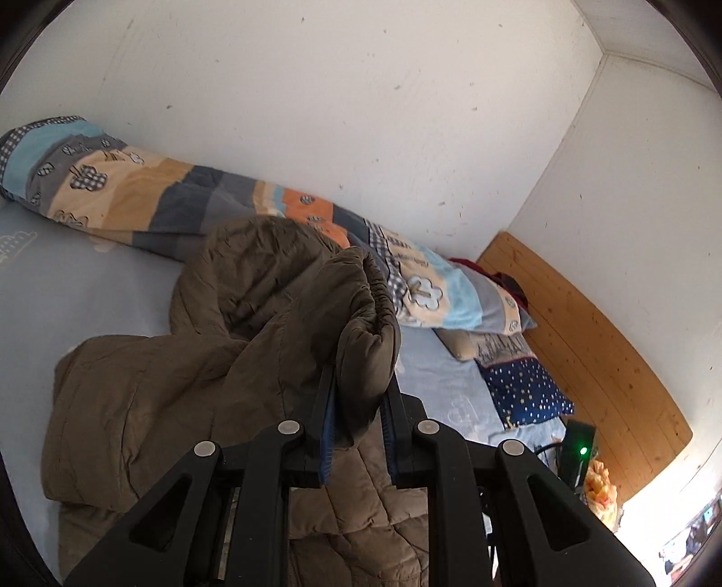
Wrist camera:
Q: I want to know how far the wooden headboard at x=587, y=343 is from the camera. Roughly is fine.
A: around 77 cm
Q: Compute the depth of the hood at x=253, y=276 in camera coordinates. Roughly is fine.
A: around 40 cm
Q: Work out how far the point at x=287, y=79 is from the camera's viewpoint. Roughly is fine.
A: around 66 cm
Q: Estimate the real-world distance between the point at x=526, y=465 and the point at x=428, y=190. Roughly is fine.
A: around 112 cm
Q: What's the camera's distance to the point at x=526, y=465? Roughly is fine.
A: around 6 cm
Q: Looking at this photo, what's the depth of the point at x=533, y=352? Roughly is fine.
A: around 86 cm
